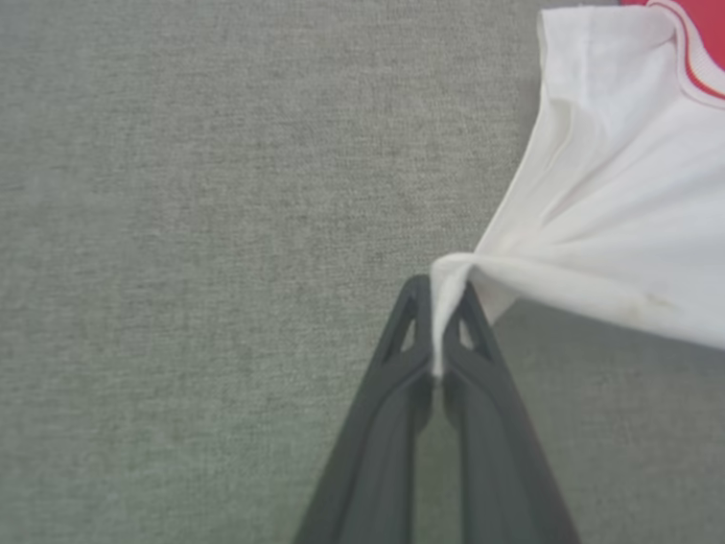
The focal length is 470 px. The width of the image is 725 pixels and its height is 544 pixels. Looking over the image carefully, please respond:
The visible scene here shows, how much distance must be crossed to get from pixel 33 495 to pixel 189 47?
147 millimetres

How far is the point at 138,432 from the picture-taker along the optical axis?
130 millimetres

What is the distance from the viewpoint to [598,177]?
0.436ft

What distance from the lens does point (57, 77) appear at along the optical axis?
18.2 cm

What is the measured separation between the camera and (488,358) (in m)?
0.078

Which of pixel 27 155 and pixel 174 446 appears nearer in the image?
pixel 174 446

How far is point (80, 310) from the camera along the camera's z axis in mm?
143

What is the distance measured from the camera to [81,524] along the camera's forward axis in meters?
0.125

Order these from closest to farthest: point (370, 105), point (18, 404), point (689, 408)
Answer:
1. point (689, 408)
2. point (18, 404)
3. point (370, 105)

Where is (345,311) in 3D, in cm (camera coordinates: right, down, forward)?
(-0.4, 1.1, 13.4)

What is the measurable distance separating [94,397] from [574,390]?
0.126 m

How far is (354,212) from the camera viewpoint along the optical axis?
0.472 ft

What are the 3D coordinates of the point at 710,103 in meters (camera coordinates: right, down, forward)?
(0.118, -0.058, 0.139)

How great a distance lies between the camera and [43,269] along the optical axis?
0.491ft

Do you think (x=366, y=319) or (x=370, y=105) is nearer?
(x=366, y=319)

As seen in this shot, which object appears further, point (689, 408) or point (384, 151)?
point (384, 151)

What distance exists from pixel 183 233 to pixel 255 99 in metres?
0.053

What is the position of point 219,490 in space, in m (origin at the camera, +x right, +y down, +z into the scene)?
(-0.034, 0.054, 0.124)

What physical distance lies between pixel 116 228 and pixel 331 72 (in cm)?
8.5

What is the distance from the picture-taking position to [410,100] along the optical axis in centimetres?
15.8

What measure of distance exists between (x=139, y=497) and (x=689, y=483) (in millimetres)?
139

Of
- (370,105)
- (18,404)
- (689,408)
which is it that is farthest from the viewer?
(370,105)
